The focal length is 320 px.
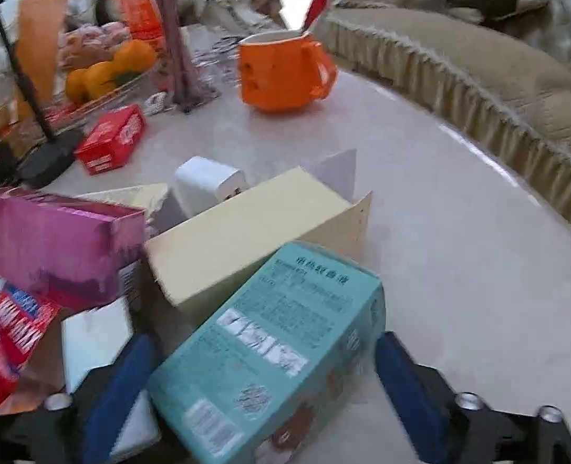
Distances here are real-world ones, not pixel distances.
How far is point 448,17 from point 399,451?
135.9 centimetres

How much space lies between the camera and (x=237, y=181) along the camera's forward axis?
0.206m

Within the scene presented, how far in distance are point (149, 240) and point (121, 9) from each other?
622 millimetres

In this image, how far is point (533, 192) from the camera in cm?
21.3

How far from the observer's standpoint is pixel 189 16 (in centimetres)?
135.3

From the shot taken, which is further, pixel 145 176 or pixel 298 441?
pixel 145 176

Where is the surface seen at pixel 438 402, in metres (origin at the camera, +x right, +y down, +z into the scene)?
(0.042, 0.045, 0.071)

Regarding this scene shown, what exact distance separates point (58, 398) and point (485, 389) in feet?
0.573

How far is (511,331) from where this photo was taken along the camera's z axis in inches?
5.51

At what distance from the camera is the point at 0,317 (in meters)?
0.139

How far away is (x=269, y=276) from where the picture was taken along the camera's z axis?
0.126 m

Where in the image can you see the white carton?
[102,357]

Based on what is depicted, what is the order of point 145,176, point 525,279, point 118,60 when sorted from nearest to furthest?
point 525,279, point 145,176, point 118,60

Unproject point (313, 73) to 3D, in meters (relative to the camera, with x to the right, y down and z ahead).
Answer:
(0.031, -0.164, 0.305)

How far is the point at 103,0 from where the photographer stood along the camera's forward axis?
43.96 inches

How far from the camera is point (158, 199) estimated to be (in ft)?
0.579

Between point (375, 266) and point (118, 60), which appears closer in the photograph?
point (375, 266)

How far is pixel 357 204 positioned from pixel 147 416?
13.3 centimetres
